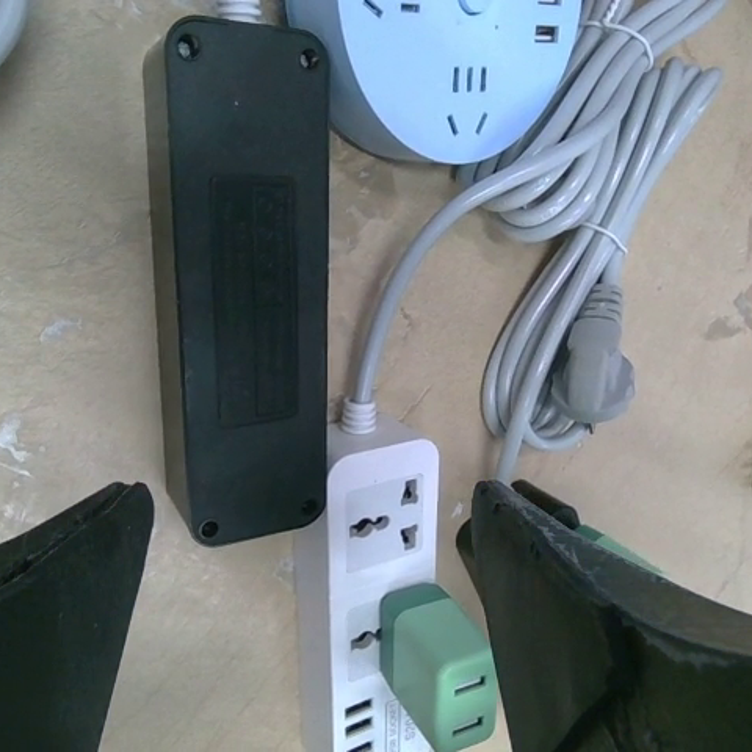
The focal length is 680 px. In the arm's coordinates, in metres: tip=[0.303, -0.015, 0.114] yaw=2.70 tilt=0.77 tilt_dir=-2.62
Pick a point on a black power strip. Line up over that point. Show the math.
Black power strip: at (242, 267)
Spot straight below the gripper: (207, 419)
Offset right in the picture ≈ 0.012 m
Offset up in the picture ≈ 0.045 m
Picture right, in the arm's axes = (cos(yaw), sin(yaw)) = (cos(2.70), sin(2.70)) = (-0.904, 0.427)
Picture up, in the arm's axes = (-sin(yaw), cos(yaw)) = (-0.427, -0.904)
Move = offset right × picture right + offset up × picture up = 0.012 × (-0.904, 0.427) + 0.045 × (-0.427, -0.904) = (-0.030, -0.036) m
Target = tip + move = (0.303, -0.015) + (-0.030, -0.036) = (0.273, -0.051) m
Distance to move = √((-0.030)² + (-0.036)²) = 0.047 m
Lined up to begin with (within 0.02 m)? 0.047 ≥ 0.02, so no
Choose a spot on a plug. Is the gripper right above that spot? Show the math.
Plug: at (441, 674)
Spot straight below the gripper: (207, 419)
Offset right in the picture ≈ 0.063 m
Offset up in the picture ≈ -0.087 m
Picture right, in the arm's axes = (cos(yaw), sin(yaw)) = (cos(2.70), sin(2.70)) = (-0.904, 0.427)
Picture up, in the arm's axes = (-sin(yaw), cos(yaw)) = (-0.427, -0.904)
Move = offset right × picture right + offset up × picture up = 0.063 × (-0.904, 0.427) + (-0.087) × (-0.427, -0.904) = (-0.020, 0.106) m
Target = tip + move = (0.303, -0.015) + (-0.020, 0.106) = (0.283, 0.091) m
Distance to move = √((-0.020)² + 0.106²) = 0.108 m
Lined up (within 0.02 m)? 0.108 ≥ 0.02, so no
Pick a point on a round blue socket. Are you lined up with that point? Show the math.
Round blue socket: at (445, 71)
Spot straight below the gripper: (207, 419)
Offset right in the picture ≈ 0.081 m
Offset up in the picture ≈ 0.107 m
Picture right, in the arm's axes = (cos(yaw), sin(yaw)) = (cos(2.70), sin(2.70)) = (-0.904, 0.427)
Picture up, in the arm's axes = (-sin(yaw), cos(yaw)) = (-0.427, -0.904)
Move = offset right × picture right + offset up × picture up = 0.081 × (-0.904, 0.427) + 0.107 × (-0.427, -0.904) = (-0.119, -0.062) m
Target = tip + move = (0.303, -0.015) + (-0.119, -0.062) = (0.184, -0.077) m
Distance to move = √((-0.119)² + (-0.062)²) = 0.134 m
Lined up (within 0.02 m)? 0.134 ≥ 0.02, so no
